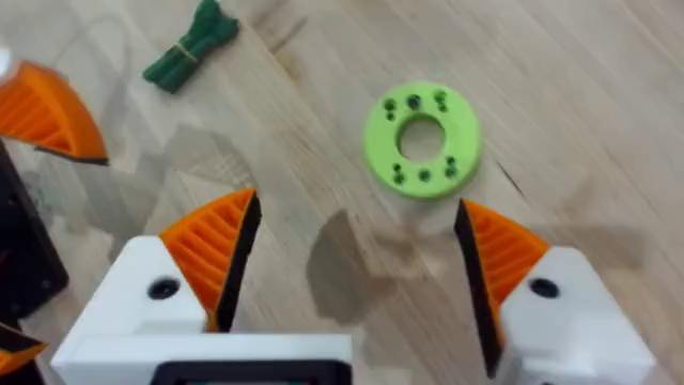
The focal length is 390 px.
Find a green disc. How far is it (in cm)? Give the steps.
Position in the image: (421, 139)
Opposite edges: (364, 140), (481, 140)
Size in the image = 481 - 364 = 117 px
True size ~ 8.9 cm
Distance = focal length * true size / size in the image = 390 * 8.9 / 117 = 29.7 cm
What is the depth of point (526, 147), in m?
0.305
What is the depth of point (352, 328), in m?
0.311
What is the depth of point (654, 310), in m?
0.270
